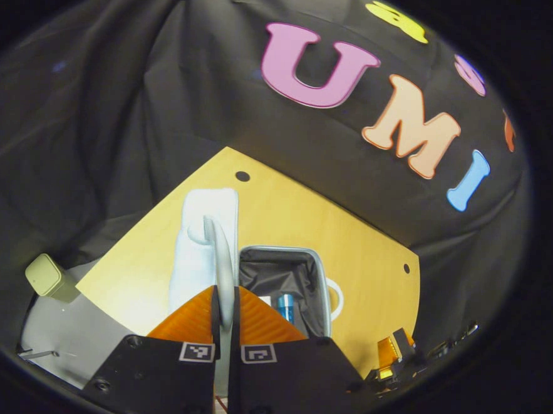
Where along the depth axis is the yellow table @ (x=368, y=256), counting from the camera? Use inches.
Somewhere near 27in.

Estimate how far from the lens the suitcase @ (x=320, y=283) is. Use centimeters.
45cm from the camera.

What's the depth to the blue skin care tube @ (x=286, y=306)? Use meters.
I'd estimate 0.41m.

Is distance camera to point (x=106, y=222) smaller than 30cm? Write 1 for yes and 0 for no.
0

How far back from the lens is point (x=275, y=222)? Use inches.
I'd say 24in.

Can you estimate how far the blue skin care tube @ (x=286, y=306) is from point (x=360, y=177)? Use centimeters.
Straight line: 53cm.

